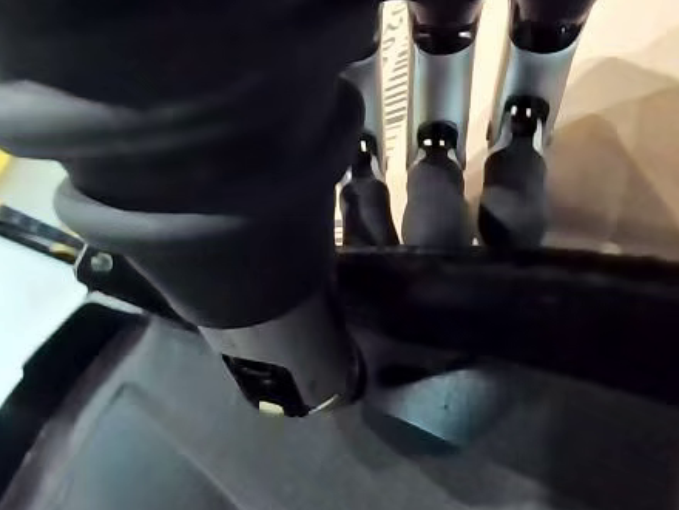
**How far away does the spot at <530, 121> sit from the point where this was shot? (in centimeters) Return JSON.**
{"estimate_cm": 11.7}

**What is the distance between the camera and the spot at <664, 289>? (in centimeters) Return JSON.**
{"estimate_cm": 9.9}

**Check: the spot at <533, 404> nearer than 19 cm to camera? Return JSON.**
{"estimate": true}

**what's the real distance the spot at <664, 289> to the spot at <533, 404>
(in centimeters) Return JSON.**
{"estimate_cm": 3.8}

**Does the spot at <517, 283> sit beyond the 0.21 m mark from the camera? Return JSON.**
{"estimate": false}

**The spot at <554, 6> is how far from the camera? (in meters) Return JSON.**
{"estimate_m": 0.088}

